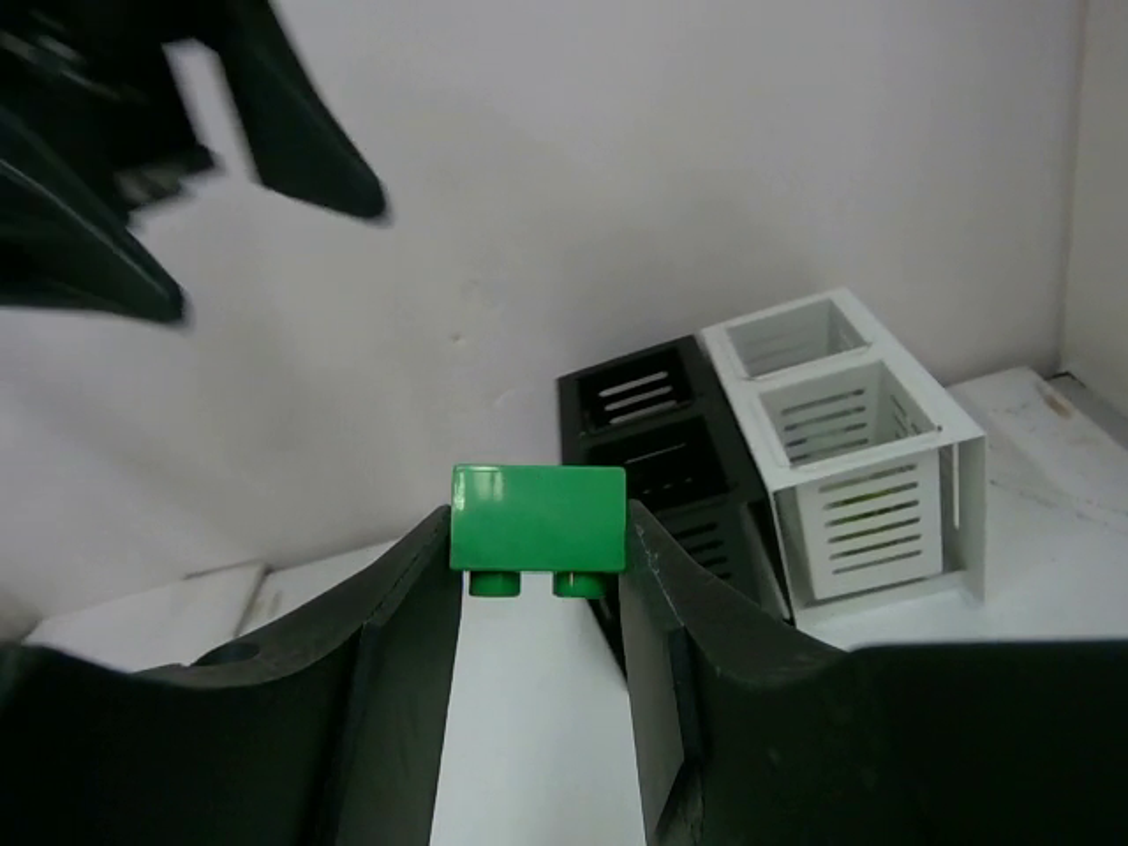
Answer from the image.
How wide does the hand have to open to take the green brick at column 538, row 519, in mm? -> 19
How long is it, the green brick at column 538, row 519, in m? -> 0.031
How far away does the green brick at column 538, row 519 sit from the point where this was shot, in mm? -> 126
